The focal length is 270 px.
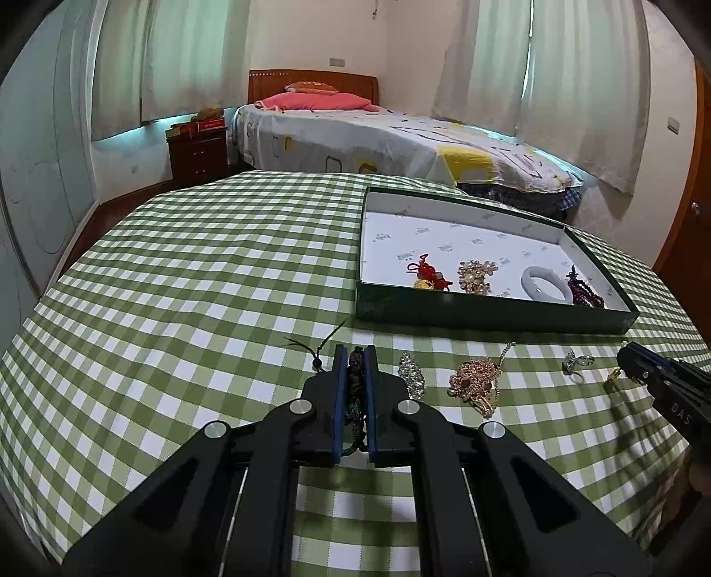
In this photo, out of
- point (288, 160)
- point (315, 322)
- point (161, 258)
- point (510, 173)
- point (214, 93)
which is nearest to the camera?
point (315, 322)

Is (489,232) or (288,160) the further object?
(288,160)

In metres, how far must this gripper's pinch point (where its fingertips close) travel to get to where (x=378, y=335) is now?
0.066

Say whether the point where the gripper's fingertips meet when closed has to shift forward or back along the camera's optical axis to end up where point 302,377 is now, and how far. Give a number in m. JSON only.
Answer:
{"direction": "forward", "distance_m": 0.031}

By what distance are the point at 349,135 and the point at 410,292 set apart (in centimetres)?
73.1

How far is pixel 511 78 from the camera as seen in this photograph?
1.220 meters

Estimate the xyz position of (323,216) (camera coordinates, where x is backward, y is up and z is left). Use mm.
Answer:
(-341, 89, 42)

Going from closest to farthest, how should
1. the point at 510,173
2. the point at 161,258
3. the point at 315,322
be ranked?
the point at 315,322
the point at 161,258
the point at 510,173

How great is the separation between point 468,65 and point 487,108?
0.411 metres

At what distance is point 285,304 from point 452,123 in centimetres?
210.4

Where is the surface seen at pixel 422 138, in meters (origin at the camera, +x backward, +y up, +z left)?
(-0.622, 0.385, -0.173)

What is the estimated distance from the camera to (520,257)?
0.307m

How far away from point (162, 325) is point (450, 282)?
0.254 metres

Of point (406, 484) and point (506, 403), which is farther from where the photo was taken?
point (506, 403)

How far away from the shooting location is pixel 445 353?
0.185 m

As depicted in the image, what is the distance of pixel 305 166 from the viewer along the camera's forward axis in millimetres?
1006

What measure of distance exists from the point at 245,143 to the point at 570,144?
6.984ft

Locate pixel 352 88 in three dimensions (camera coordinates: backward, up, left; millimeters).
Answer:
(-2230, 1990, 39)

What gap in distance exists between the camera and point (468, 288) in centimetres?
23.8

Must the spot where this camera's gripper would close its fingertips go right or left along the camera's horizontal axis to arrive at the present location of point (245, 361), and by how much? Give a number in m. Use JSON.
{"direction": "left", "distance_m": 0.072}

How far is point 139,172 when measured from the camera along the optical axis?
159.5cm

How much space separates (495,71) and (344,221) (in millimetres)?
1979

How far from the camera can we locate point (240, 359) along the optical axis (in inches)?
6.52

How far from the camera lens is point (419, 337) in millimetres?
195

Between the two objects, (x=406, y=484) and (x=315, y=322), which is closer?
(x=406, y=484)

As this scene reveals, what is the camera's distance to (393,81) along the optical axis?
85.65 inches

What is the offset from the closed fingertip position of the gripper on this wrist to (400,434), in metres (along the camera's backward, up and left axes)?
(0.066, -0.005, -0.012)
